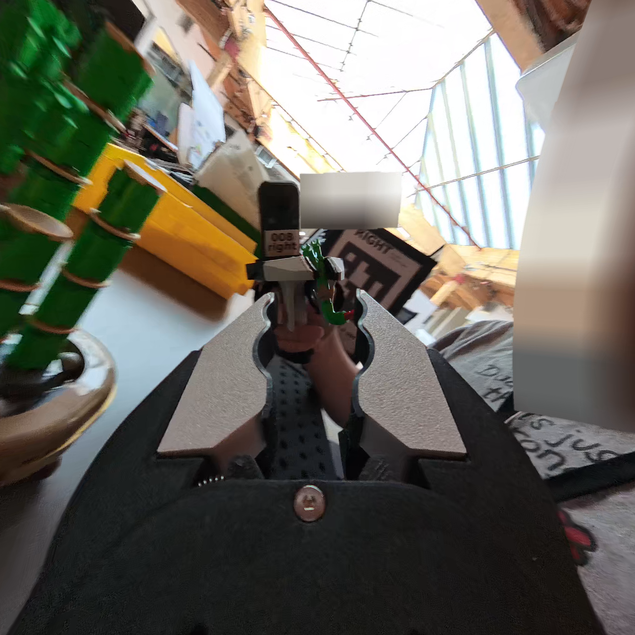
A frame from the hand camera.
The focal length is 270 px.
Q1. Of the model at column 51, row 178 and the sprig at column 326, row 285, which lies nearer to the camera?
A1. the model

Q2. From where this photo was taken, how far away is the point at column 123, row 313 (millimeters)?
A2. 280 millimeters

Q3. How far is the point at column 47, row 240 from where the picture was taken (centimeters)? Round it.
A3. 9 centimeters

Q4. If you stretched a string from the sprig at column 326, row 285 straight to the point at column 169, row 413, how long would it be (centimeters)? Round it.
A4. 13 centimeters

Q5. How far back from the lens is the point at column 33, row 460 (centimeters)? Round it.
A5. 11 centimeters

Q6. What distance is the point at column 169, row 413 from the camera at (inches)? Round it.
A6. 3 inches

